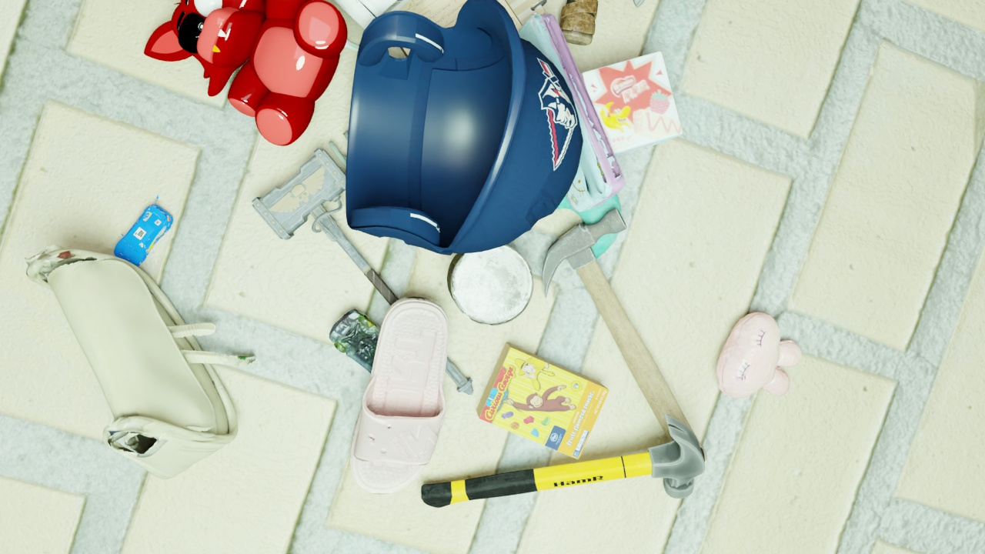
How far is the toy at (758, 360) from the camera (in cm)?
84.6
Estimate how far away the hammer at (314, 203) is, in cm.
79.7
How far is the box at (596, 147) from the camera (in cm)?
76.7
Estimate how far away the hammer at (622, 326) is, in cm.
83.3
